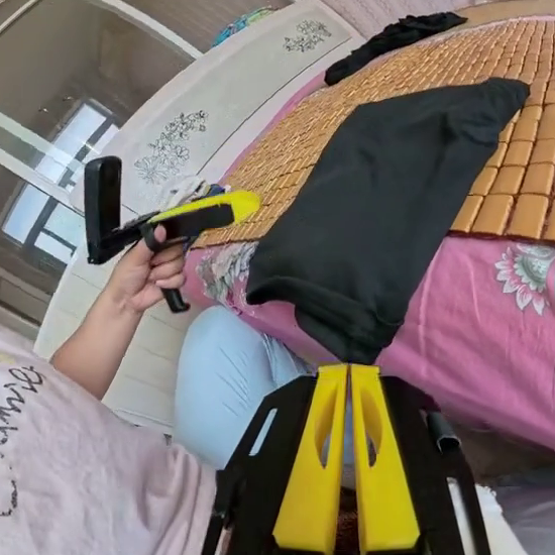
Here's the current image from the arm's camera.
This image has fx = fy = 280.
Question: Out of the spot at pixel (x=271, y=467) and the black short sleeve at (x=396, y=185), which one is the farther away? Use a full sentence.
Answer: Between the spot at pixel (x=271, y=467) and the black short sleeve at (x=396, y=185), the object deeper in the scene is the black short sleeve at (x=396, y=185).

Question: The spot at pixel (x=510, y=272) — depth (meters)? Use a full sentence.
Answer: Along the camera's viewing axis, the spot at pixel (x=510, y=272) is 0.156 meters out.

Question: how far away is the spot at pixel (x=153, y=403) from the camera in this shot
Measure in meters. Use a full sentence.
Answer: The spot at pixel (x=153, y=403) sits 1.530 meters from the camera.

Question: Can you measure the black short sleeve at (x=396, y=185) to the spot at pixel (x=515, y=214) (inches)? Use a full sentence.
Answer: The spot at pixel (x=515, y=214) lies at a distance from the black short sleeve at (x=396, y=185) of about 5.0 inches.

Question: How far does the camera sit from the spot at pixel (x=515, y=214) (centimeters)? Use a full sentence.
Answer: The z-distance from the camera to the spot at pixel (x=515, y=214) is 17.1 centimeters.

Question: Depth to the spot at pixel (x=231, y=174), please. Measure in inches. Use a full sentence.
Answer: The camera is separated from the spot at pixel (x=231, y=174) by 52.1 inches.

